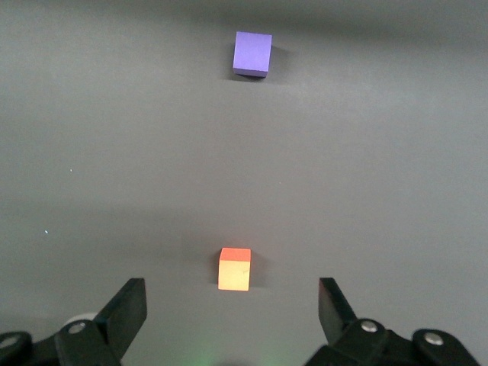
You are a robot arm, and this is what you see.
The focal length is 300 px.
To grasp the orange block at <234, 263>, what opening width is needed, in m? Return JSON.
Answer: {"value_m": 0.061}
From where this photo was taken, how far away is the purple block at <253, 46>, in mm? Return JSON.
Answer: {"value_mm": 505}
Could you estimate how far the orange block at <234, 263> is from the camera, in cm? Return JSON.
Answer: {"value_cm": 57.4}
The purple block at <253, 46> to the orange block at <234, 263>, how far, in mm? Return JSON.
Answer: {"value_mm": 399}
